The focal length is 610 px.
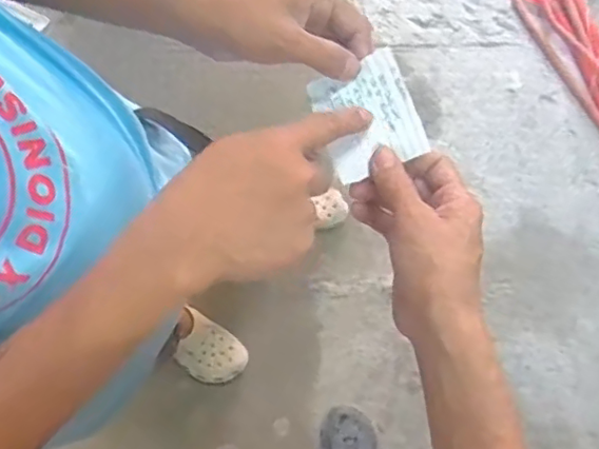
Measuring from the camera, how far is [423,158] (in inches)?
17.58

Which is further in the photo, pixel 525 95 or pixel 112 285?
pixel 525 95

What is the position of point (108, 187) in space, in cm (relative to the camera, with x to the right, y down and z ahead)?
(-13.0, -2.5, 41.5)

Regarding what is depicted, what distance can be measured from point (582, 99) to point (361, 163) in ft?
4.769

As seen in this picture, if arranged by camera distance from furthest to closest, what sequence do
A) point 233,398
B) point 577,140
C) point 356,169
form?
point 577,140 > point 233,398 > point 356,169

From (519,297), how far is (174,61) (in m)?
1.100

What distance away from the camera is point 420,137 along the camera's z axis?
0.439m

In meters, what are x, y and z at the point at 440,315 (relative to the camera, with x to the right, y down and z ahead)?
(0.087, 0.057, 0.378)

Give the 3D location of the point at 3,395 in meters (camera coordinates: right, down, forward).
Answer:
(-0.162, 0.094, 0.334)

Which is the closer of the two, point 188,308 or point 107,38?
point 188,308

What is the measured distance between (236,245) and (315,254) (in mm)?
1172

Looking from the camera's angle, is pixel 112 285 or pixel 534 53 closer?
pixel 112 285

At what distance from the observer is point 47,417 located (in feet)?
1.142

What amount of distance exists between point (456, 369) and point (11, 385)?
0.844ft

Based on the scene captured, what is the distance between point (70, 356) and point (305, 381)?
115.0cm

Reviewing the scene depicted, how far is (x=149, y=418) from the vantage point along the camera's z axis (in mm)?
1468

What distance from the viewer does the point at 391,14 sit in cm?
176.7

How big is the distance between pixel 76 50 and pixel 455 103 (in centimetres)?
106.4

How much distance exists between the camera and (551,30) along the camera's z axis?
1.725 metres

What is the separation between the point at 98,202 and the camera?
0.404 m

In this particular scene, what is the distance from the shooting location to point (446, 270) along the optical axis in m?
0.377

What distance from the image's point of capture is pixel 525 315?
146.3 centimetres

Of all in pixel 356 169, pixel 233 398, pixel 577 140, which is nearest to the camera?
pixel 356 169
